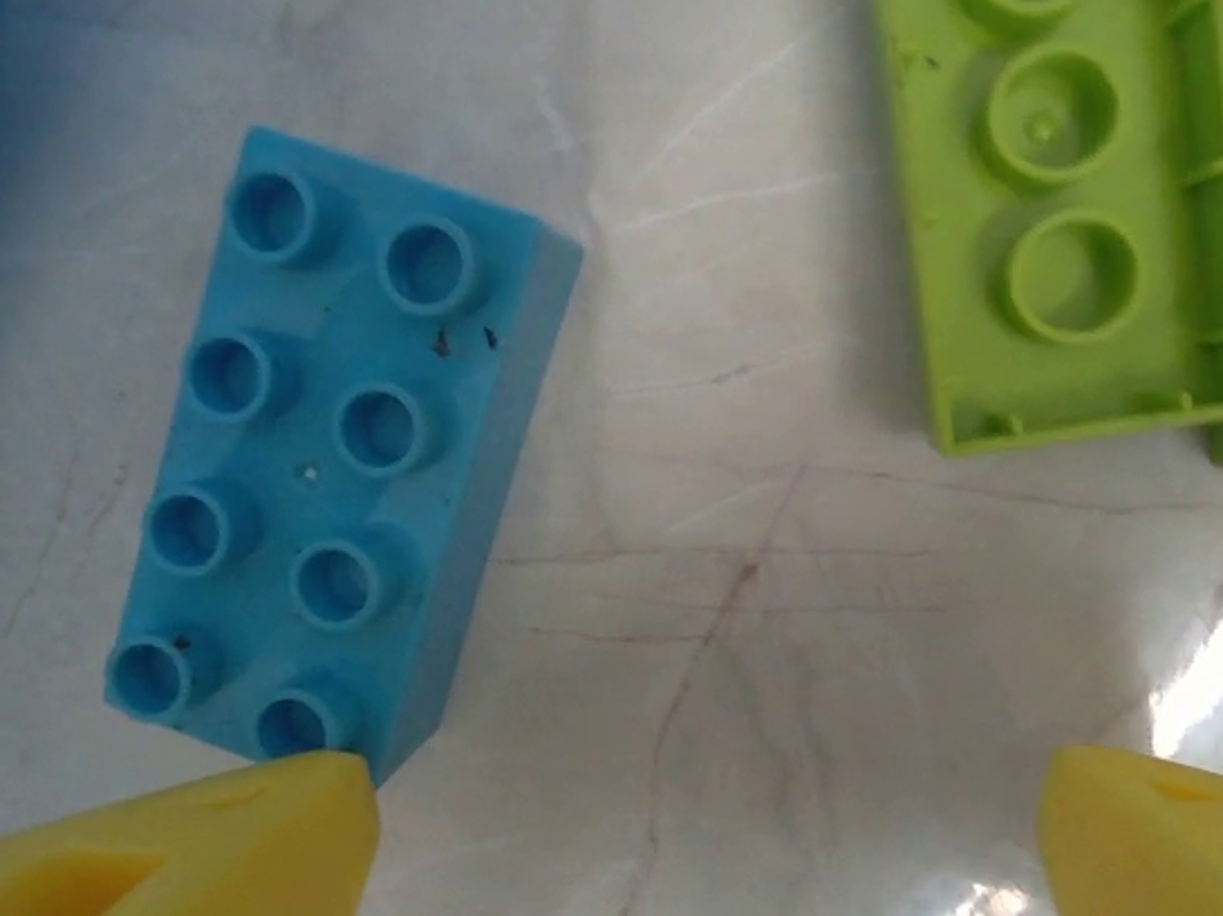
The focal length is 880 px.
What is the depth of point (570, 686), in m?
0.108
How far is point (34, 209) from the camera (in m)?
0.109
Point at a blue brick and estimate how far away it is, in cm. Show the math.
Position in the image: (381, 314)
Edge pixels: (243, 752), (418, 183)
Apparent size = √((418 - 243)² + (752 - 183)²) = 595 px
Actual size ≈ 6.2 cm
Depth = focal length × actual size / apparent size = 880 × 6.2 / 595 = 9.2 cm
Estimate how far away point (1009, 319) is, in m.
0.089
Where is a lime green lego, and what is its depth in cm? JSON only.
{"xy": [1062, 77], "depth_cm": 8.6}
